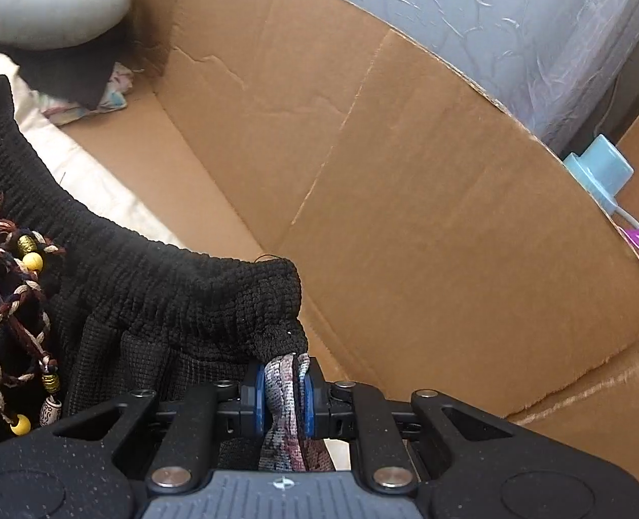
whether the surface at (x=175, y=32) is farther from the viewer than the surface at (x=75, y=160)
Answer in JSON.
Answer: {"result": true}
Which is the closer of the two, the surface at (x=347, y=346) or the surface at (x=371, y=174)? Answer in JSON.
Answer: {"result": "surface at (x=371, y=174)"}
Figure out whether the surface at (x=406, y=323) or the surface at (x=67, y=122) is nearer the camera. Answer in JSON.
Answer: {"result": "surface at (x=406, y=323)"}
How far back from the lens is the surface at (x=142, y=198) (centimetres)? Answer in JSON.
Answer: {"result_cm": 32.7}
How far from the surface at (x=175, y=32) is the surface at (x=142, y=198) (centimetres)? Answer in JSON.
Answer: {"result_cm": 21.6}
